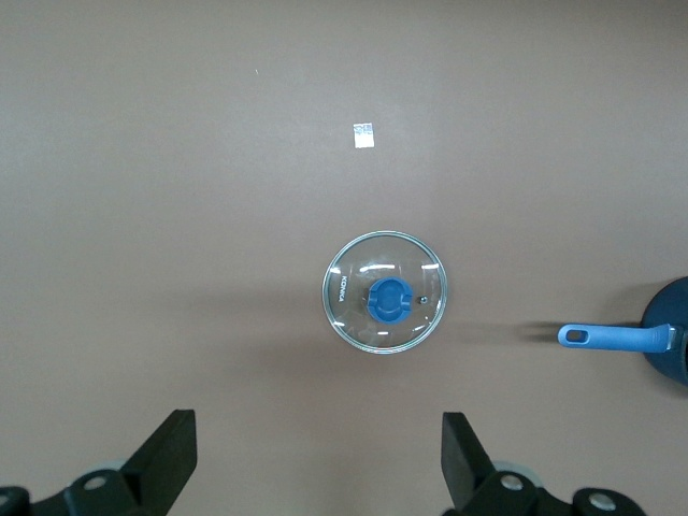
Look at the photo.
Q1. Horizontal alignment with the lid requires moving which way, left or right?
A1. right

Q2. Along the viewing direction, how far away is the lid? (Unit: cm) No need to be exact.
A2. 54 cm

